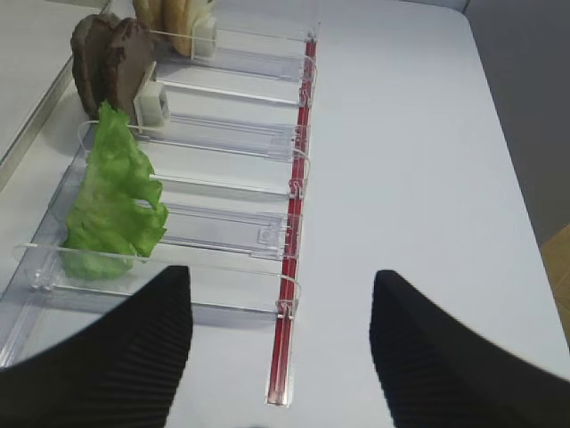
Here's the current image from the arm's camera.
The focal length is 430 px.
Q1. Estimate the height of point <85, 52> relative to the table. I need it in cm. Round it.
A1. 8 cm

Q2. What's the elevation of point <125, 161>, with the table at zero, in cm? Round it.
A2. 8 cm

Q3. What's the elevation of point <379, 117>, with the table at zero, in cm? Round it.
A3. 0 cm

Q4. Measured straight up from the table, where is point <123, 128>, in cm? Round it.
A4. 10 cm

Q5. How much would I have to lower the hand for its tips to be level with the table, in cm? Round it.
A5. 17 cm

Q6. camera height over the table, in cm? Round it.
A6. 29 cm

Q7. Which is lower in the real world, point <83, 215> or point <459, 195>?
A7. Point <459, 195>

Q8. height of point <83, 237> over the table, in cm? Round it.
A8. 3 cm

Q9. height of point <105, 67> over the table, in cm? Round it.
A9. 8 cm

